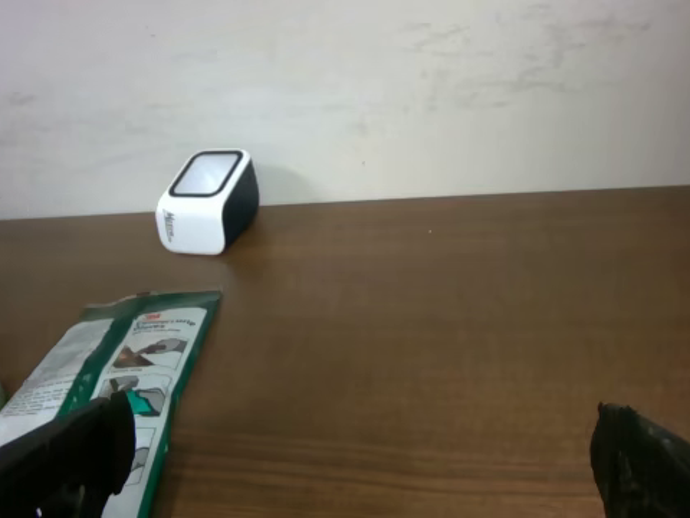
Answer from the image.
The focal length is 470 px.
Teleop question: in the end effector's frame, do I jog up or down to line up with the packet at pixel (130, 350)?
Down
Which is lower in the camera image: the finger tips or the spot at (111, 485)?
The spot at (111, 485)
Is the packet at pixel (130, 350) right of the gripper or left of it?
Left
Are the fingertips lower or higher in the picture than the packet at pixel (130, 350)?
Lower
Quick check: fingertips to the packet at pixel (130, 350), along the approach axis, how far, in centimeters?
23.2 cm
